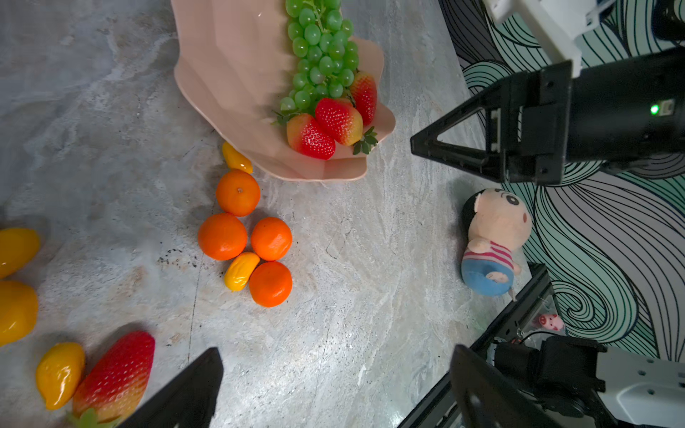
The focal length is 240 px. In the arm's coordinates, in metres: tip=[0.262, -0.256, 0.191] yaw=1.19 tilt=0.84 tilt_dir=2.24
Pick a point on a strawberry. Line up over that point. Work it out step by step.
Strawberry: at (310, 141)
Going straight down, the gripper lands at: (249, 311)
Gap right in the image ≈ 0.046 m
Gap up in the image ≈ 0.171 m
Image right, in the arm's axes = (cos(yaw), sin(yaw)) = (cos(1.19), sin(1.19)) = (0.372, 0.928)
Image up, in the arm's axes = (-sin(yaw), cos(yaw)) = (-0.928, 0.372)
Move = gap right × image right + gap up × image up = 0.046 × (0.372, 0.928) + 0.171 × (-0.928, 0.372) = (-0.142, 0.106) m
Target = tip + move = (0.262, -0.256) + (-0.142, 0.106) = (0.120, -0.150) m
Distance to move = √((-0.142)² + 0.106²) = 0.177 m
Lined up to begin with (within 0.02 m)? 0.177 ≥ 0.02, so no
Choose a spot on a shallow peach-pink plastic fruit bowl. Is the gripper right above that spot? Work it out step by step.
Shallow peach-pink plastic fruit bowl: at (236, 66)
Going straight down, the gripper lands at: (249, 311)
Gap right in the image ≈ -0.035 m
Gap up in the image ≈ 0.252 m
Image right, in the arm's axes = (cos(yaw), sin(yaw)) = (cos(1.19), sin(1.19)) = (0.372, 0.928)
Image up, in the arm's axes = (-sin(yaw), cos(yaw)) = (-0.928, 0.372)
Move = gap right × image right + gap up × image up = -0.035 × (0.372, 0.928) + 0.252 × (-0.928, 0.372) = (-0.247, 0.061) m
Target = tip + move = (0.262, -0.256) + (-0.247, 0.061) = (0.015, -0.195) m
Distance to move = √((-0.247)² + 0.061²) = 0.254 m
Lined up (within 0.02 m)? 0.254 ≥ 0.02, so no
